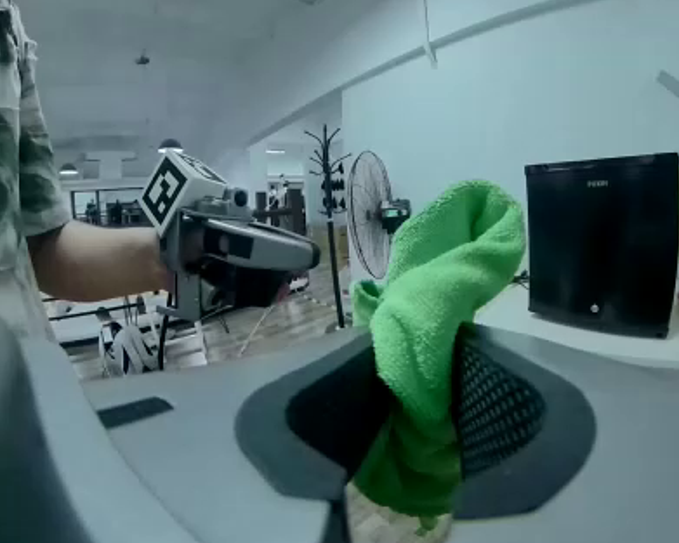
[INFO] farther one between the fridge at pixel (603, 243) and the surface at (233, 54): The surface at (233, 54)
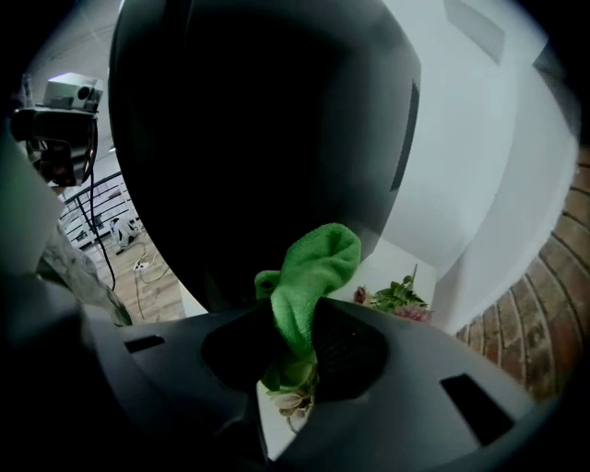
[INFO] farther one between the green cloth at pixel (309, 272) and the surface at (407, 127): The surface at (407, 127)
